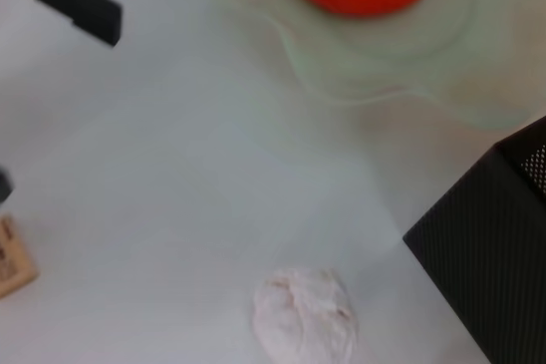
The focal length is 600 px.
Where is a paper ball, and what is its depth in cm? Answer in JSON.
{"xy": [304, 317], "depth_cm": 27.3}
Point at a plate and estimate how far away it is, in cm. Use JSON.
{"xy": [431, 85], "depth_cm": 32.4}
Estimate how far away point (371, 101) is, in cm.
32.1
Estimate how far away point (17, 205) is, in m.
0.294
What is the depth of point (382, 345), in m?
0.268
